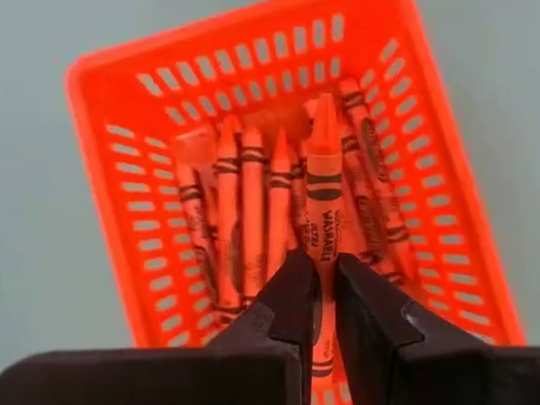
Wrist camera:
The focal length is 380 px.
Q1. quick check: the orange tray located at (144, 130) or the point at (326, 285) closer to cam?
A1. point at (326, 285)

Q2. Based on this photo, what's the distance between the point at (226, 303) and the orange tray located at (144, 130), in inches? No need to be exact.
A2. 3

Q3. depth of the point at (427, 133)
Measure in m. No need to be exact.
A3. 0.13

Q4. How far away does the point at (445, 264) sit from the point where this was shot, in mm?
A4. 140

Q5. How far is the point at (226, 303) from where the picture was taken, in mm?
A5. 157

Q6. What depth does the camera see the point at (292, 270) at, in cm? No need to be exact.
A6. 9

